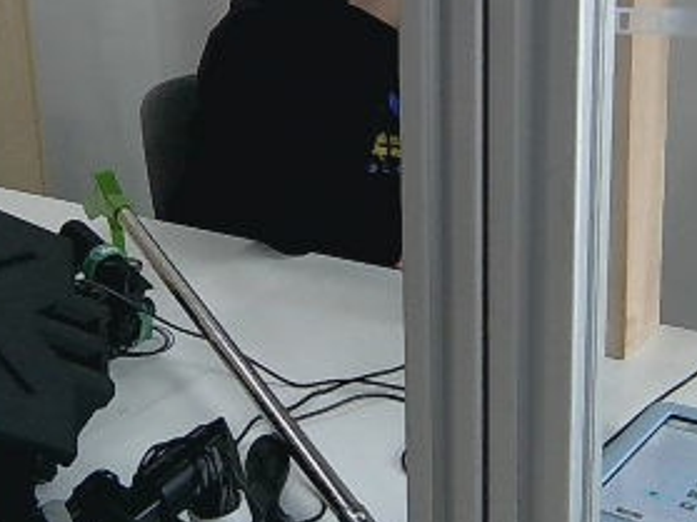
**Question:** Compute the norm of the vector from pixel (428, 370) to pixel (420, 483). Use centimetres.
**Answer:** approx. 4.6 centimetres

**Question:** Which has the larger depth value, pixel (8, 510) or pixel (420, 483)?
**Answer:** pixel (8, 510)

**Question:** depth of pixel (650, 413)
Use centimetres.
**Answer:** approx. 93.7 centimetres

